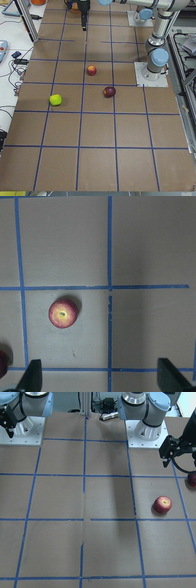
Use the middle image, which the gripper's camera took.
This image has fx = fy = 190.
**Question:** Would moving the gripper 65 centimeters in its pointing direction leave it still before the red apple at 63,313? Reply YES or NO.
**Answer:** NO

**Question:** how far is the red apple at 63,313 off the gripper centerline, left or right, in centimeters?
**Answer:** About 6.4 centimeters left.

